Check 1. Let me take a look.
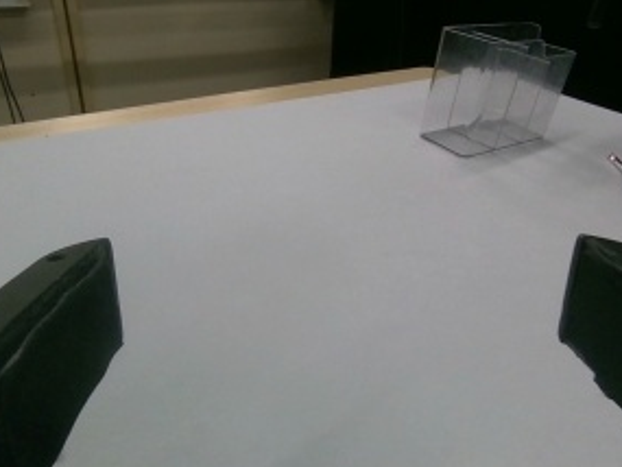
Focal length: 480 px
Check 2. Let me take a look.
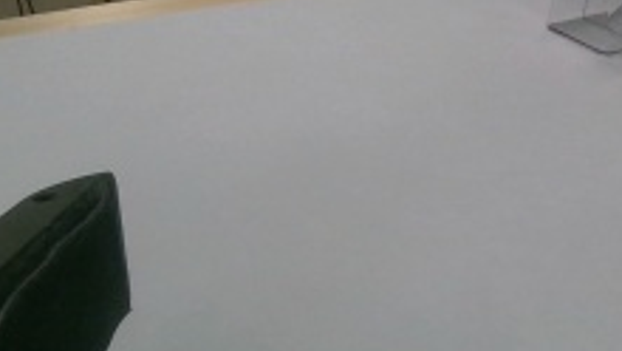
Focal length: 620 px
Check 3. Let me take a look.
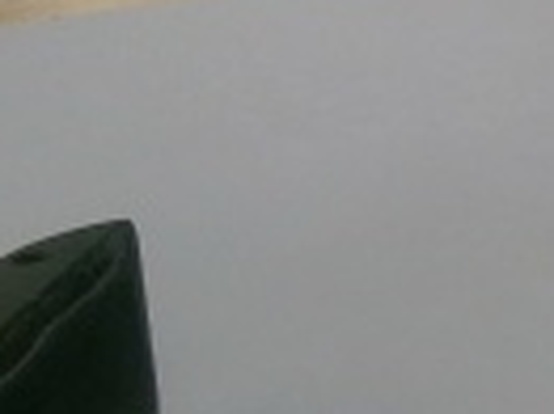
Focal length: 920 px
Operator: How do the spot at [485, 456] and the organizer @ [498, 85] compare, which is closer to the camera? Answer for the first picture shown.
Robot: The spot at [485, 456]
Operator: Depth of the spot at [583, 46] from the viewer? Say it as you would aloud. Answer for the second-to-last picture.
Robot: Four hundred sixteen millimetres
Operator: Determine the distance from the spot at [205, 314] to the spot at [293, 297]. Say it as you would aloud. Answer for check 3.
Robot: Twenty-five millimetres
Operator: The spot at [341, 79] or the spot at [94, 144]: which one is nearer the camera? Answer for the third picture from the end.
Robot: The spot at [94, 144]
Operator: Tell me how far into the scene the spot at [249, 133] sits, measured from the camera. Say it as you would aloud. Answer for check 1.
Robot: Four hundred twenty-four millimetres
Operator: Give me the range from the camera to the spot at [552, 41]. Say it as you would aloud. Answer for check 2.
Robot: Four hundred twenty-one millimetres
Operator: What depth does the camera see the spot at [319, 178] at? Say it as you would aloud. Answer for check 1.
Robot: Three hundred seventy millimetres
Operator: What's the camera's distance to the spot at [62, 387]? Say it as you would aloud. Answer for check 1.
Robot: Seventy millimetres
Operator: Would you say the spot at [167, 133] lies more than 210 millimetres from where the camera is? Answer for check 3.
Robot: Yes
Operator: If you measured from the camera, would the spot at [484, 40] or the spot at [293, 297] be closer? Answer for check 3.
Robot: The spot at [293, 297]
